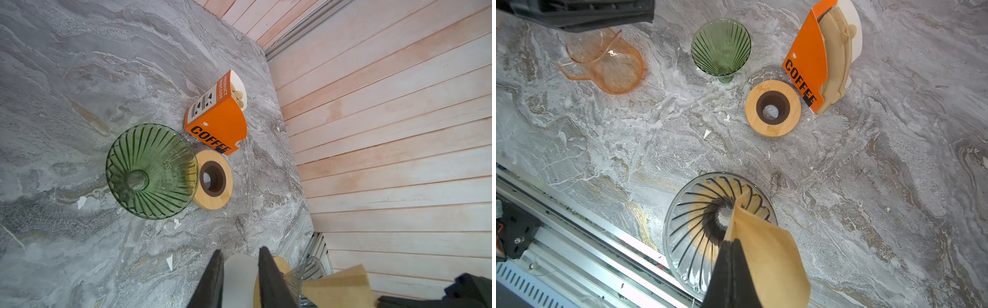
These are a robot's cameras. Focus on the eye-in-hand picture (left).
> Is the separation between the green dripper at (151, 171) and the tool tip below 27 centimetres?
yes
